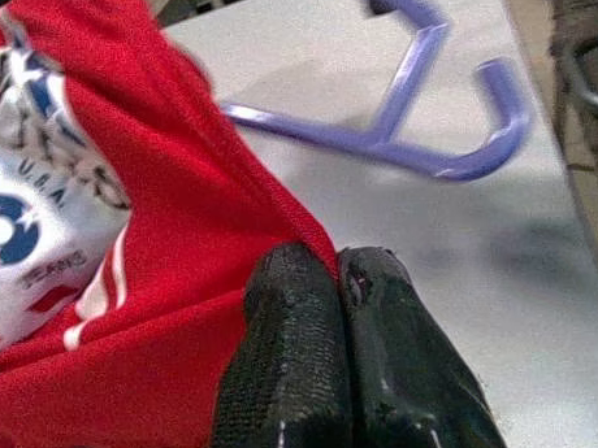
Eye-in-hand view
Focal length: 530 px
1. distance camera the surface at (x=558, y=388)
18.6 cm
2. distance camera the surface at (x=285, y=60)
47.0 cm
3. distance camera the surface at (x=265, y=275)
8.1 cm
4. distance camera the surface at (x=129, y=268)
20.7 cm
